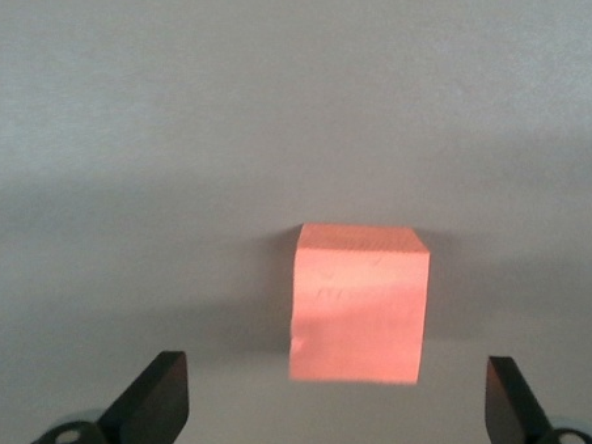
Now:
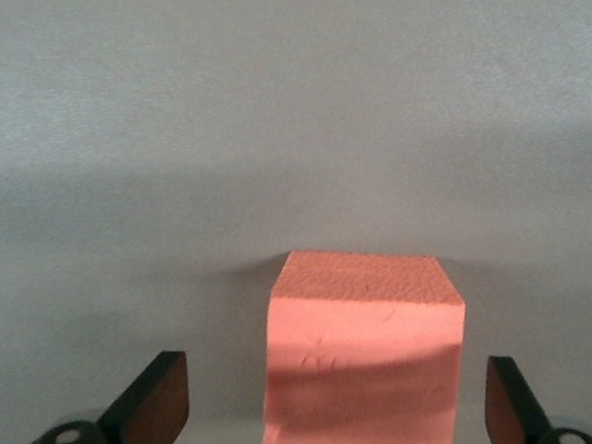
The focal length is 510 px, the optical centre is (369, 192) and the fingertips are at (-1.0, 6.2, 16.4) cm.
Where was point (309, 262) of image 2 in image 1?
[319, 230]
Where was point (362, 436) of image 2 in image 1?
[360, 345]
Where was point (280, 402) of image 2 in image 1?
[303, 321]
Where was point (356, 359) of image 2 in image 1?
[355, 290]
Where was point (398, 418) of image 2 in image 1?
[385, 332]
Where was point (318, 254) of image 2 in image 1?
[325, 225]
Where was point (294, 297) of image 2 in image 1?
[312, 249]
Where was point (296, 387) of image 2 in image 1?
[314, 310]
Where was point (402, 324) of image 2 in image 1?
[387, 266]
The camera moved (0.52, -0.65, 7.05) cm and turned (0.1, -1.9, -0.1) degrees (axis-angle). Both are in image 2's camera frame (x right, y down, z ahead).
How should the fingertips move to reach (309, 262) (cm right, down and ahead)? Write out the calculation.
Same point in image 1: (319, 230)
Lens distortion: small
With the camera's turn undone = (319, 230) rotated by (-0.1, 1.9, 0.1) degrees = (336, 231)
Shift in y = 231 - 262 = -31 px
Pixels from centre = 231 - 192 = 39 px
Depth = (focal length × move down - pixels from centre × move ahead) / shift = (510 × (-0.65) - 39 × 7.05) / (-31) = (-331.5 - 274.95) / (-31) = -606.45 / (-31) = 19.6 cm
Right of the camera = (x - centre x) × depth / focal length = (309 - 369) × 19.6 / 510 = -2.3 cm
Down from the camera = (y - centre y) × depth / focal length = (262 - 192) × 19.6 / 510 = 2.7 cm
From the fingertips = (right, down, depth) - fingertips = (-2.3, 2.7, 19.6) - (-1.0, 6.2, 16.4) = (-1.3, -3.5, 3.2) cm
Between the fingers? no
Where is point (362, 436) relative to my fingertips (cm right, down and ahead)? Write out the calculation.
Same point in image 1: (360, 345)
Lens distortion: small
With the camera's turn undone = (360, 345) rotated by (-0.1, 1.9, 0.1) degrees = (377, 346)
Shift in y = 346 - 436 = -90 px
Pixels from centre = 346 - 192 = 154 px
Depth = (focal length × move down - pixels from centre × move ahead) / shift = (510 × (-0.65) - 154 × 7.05) / (-90) = (-331.5 - 1085.7) / (-90) = -1417.2 / (-90) = 15.7 cm
Right of the camera = (x - centre x) × depth / focal length = (362 - 369) × 15.7 / 510 = -0.2 cm
Down from the camera = (y - centre y) × depth / focal length = (436 - 192) × 15.7 / 510 = 7.5 cm
From the fingertips = (right, down, depth) - fingertips = (-0.2, 7.5, 15.7) - (-1.0, 6.2, 16.4) = (0.8, 1.3, -0.7) cm
Between the fingers? maybe
